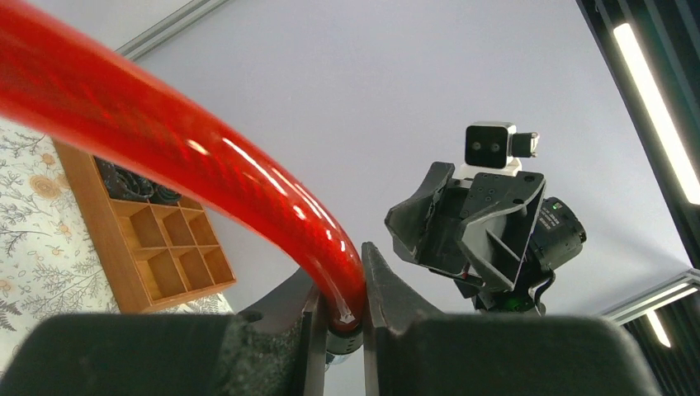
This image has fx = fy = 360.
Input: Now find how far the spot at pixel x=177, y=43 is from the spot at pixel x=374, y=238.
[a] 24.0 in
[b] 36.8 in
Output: [a]
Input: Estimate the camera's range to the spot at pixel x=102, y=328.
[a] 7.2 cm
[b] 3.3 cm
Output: [b]
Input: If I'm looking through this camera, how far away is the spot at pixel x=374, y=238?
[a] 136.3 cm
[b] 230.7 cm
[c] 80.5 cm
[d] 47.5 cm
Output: [c]
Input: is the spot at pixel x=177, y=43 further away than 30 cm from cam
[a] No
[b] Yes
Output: [b]
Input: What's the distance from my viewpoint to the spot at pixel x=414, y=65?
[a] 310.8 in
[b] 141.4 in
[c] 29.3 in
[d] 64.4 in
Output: [c]
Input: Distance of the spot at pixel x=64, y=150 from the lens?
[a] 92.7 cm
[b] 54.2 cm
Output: [b]
